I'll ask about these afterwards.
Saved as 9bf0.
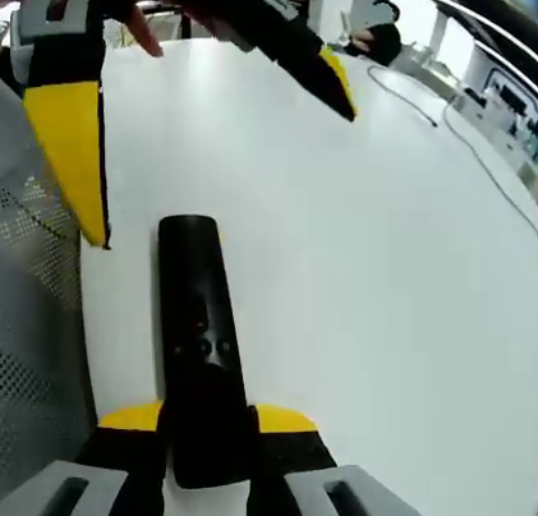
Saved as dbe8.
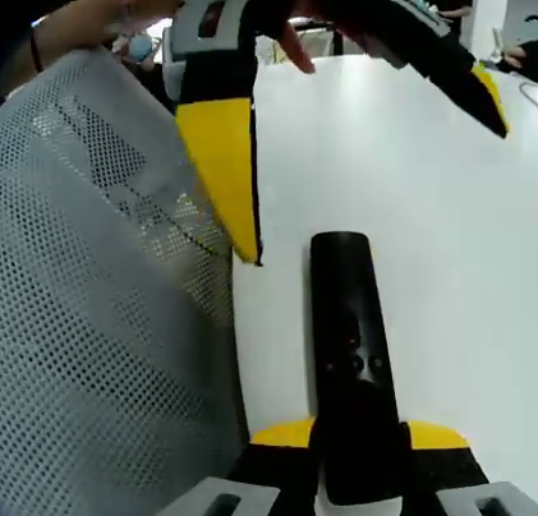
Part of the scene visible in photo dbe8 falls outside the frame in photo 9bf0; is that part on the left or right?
left
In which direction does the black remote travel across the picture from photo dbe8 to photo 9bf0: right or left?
left
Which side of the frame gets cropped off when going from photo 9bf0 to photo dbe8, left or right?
right
